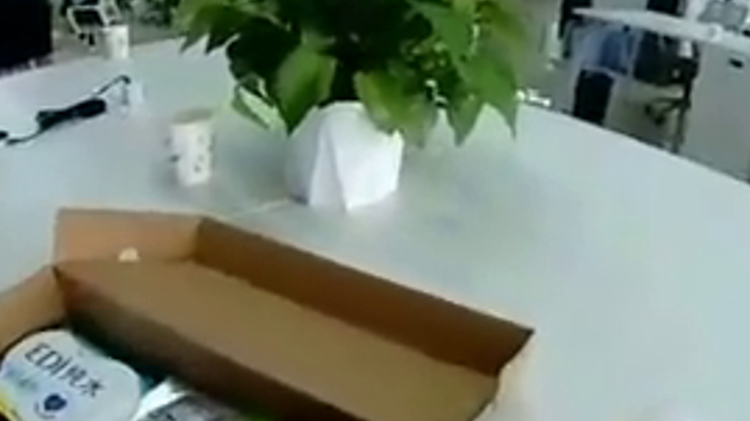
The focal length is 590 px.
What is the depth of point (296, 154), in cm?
62.3
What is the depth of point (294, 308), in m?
0.434
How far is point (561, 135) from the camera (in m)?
0.937
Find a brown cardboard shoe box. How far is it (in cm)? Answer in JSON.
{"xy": [319, 347], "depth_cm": 35.8}
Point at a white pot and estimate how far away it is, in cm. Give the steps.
Location: (344, 165)
Opposite edges: (288, 156), (402, 156)
Span in the image = 402 - 288 = 114 px
True span ≈ 12.6 cm
Depth = focal length × true span / span in the image = 590 × 12.6 / 114 = 65.2 cm
